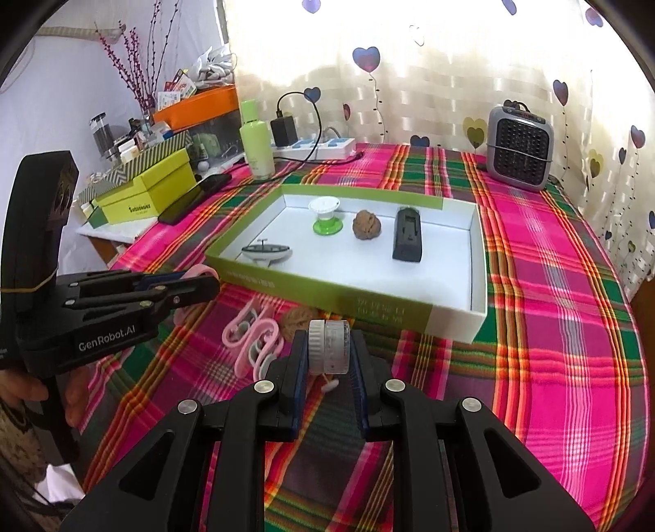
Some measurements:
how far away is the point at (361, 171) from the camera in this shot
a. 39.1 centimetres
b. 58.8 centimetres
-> a
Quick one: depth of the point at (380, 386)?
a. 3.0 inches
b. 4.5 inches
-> a
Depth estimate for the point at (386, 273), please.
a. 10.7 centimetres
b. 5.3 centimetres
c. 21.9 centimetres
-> c
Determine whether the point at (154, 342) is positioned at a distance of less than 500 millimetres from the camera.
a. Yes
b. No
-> a
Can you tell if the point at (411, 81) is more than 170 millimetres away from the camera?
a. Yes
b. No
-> a
